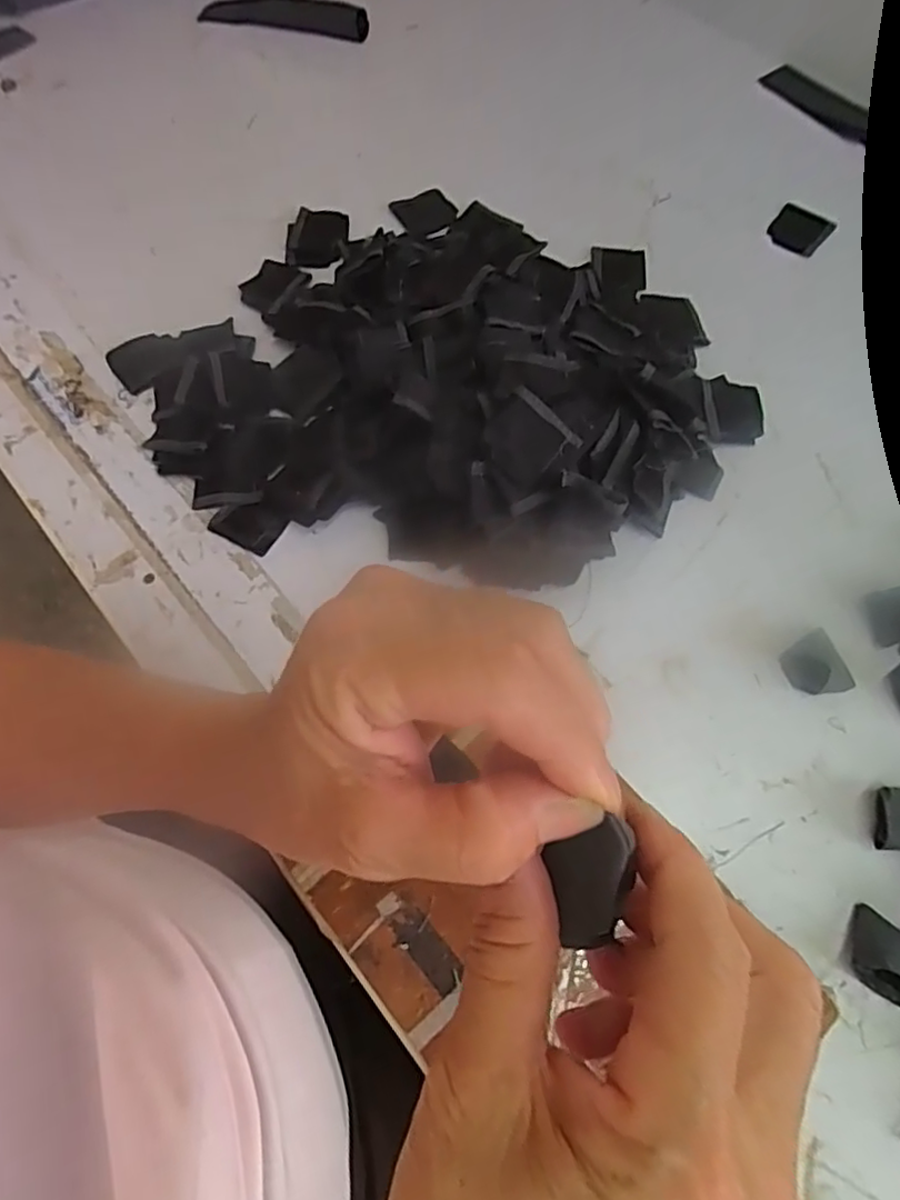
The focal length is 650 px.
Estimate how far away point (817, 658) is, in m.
0.409
